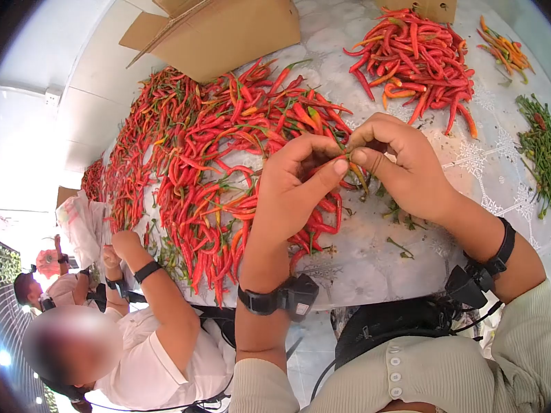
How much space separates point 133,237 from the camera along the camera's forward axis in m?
0.455

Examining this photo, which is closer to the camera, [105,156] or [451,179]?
[451,179]

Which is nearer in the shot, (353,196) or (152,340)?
(353,196)

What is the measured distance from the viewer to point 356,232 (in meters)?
0.262

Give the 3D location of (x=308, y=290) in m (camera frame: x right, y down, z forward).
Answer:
(0.036, 0.094, 0.220)

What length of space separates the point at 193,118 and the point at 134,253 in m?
0.344

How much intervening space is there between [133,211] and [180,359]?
16.66 inches

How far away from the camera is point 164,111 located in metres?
0.447

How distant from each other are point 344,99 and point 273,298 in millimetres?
300

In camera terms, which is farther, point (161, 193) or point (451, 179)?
point (161, 193)

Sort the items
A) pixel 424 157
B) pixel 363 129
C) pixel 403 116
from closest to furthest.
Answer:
1. pixel 424 157
2. pixel 363 129
3. pixel 403 116

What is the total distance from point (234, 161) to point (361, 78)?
0.840 feet

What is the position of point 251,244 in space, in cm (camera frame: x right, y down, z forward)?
(-2.5, 4.1, 22.3)

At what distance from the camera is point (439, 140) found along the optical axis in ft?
0.700

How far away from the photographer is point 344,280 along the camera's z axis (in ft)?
0.862

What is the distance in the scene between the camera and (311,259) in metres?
0.286

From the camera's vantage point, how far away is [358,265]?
0.256m

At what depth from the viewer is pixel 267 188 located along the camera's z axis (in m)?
0.197

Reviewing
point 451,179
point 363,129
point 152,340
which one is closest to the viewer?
point 363,129

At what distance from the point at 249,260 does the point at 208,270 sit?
6.95 inches

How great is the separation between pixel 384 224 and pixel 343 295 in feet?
0.363

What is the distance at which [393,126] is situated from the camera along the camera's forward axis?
15.4cm

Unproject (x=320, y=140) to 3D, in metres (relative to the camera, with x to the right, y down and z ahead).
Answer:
(0.041, -0.061, 0.187)
